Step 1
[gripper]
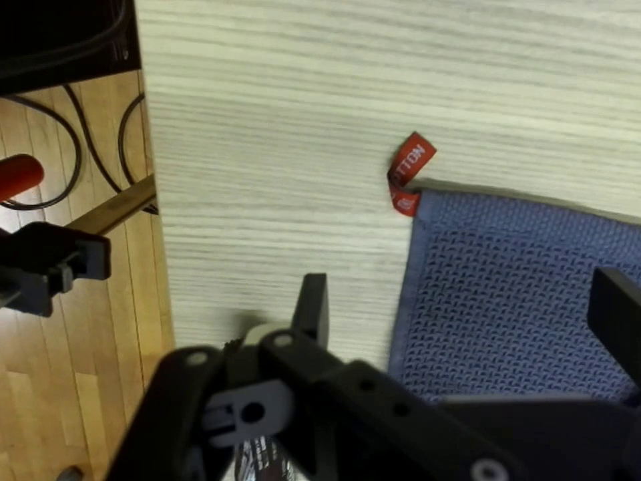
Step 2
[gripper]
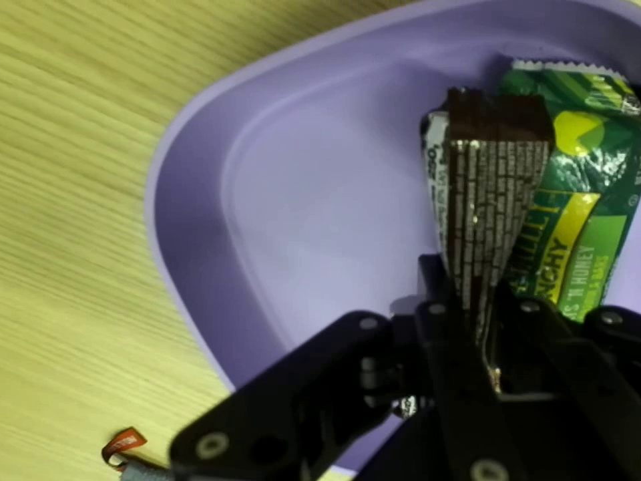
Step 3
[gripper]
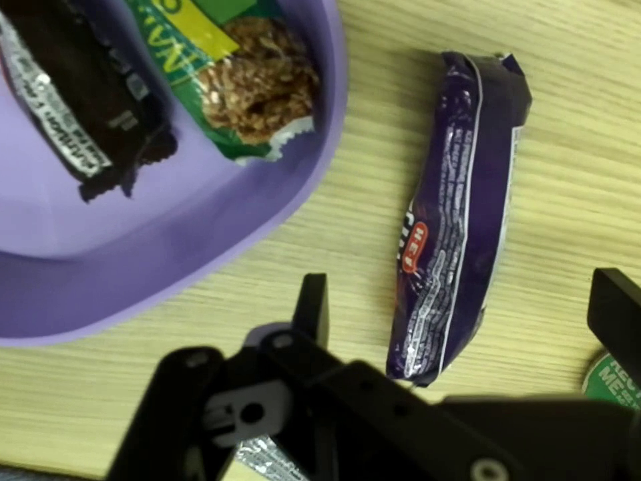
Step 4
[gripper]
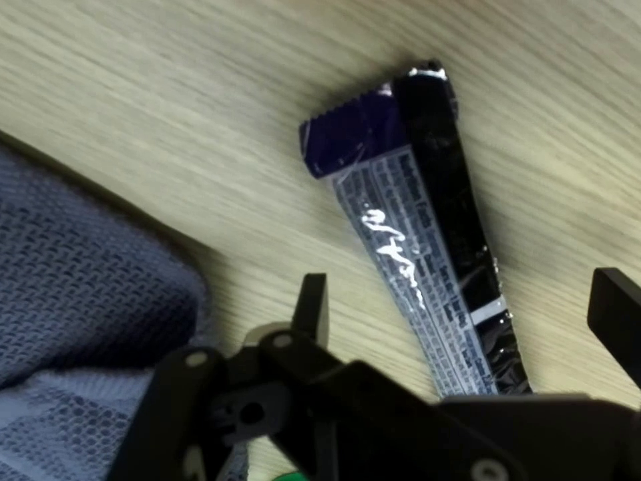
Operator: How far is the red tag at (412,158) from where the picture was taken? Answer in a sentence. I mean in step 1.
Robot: It's about 208 mm away.
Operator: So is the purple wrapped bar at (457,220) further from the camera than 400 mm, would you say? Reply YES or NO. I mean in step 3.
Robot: NO
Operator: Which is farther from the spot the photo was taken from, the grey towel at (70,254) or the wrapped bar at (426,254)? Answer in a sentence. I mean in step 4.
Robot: My answer is the grey towel.
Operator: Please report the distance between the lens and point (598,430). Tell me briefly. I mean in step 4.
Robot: Roughly 80 mm.
